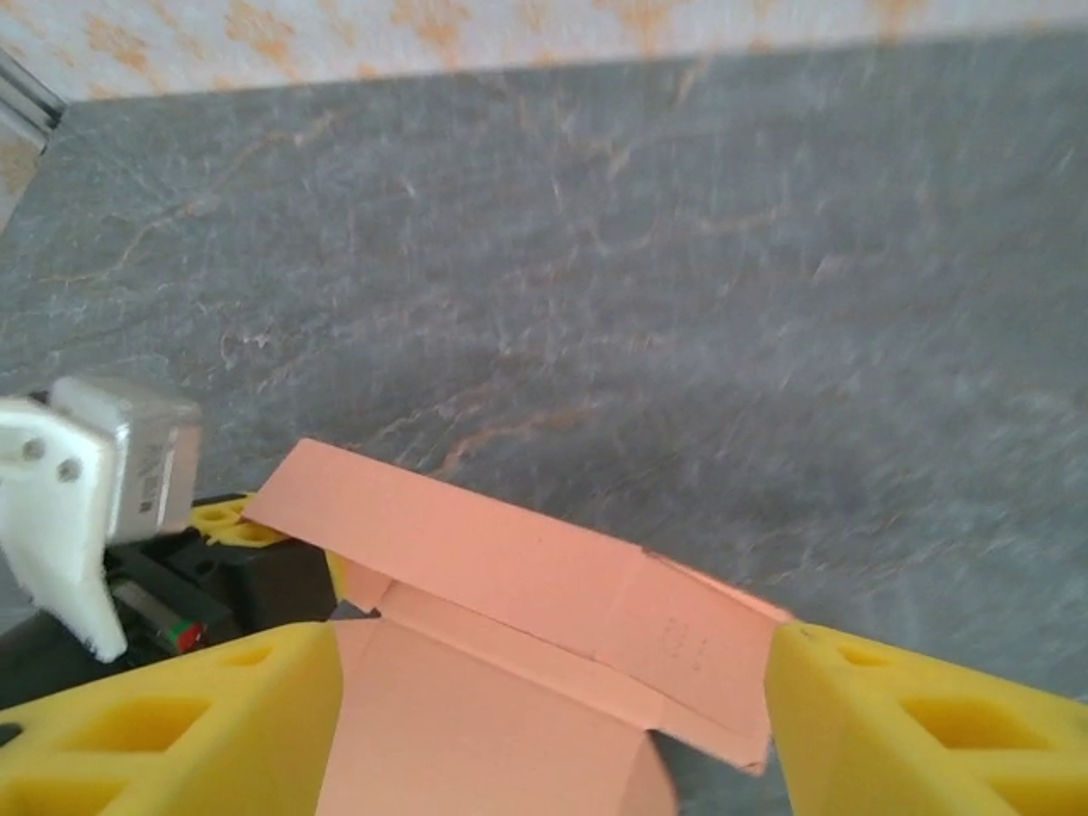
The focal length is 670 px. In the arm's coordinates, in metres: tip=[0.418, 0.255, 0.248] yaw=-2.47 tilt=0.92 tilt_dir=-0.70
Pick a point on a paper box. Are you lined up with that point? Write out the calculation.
Paper box: at (522, 655)
Spot straight below the gripper: (646, 682)
Offset right in the image ≈ -0.067 m
Offset up in the image ≈ 0.016 m
Image right, in the arm's axes = (cos(yaw), sin(yaw)) = (cos(-2.47), sin(-2.47)) = (-0.783, -0.622)
Image up, in the arm's axes = (-sin(yaw), cos(yaw)) = (0.622, -0.783)
Move = offset right × image right + offset up × image up = -0.067 × (-0.783, -0.622) + 0.016 × (0.622, -0.783) = (0.062, 0.029) m
Target = tip + move = (0.418, 0.255) + (0.062, 0.029) = (0.480, 0.284) m
Distance to move = √(0.062² + 0.029²) = 0.068 m
Lined up (within 0.02 m)? 0.068 ≥ 0.02, so no
